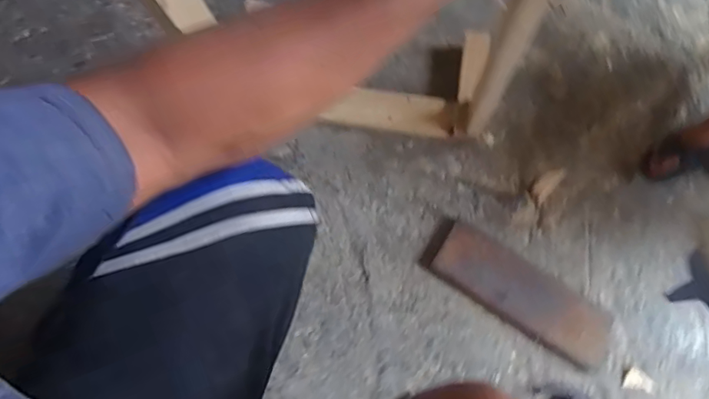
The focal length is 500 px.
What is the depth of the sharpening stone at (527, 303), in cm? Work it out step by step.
Edges: (432, 235), (607, 353)
Real size ≈ 30.0 cm
Size in pixels = √((607 − 432)² + (353 − 235)²) = 211 px
Distance = focal length × real size / size in pixels = 500 × 30.0 / 211 = 71.1 cm
